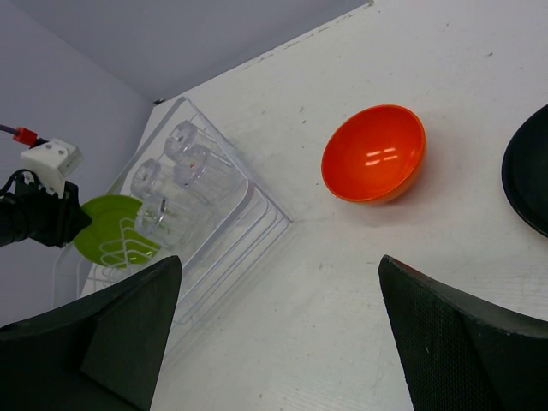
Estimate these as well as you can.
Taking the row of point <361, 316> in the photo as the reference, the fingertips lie above it.
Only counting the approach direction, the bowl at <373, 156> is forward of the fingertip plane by 20cm.
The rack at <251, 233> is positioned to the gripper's left.
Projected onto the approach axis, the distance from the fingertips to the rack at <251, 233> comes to 21cm.
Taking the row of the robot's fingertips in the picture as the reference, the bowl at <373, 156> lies above it.
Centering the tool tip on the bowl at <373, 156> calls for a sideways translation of 10cm right.
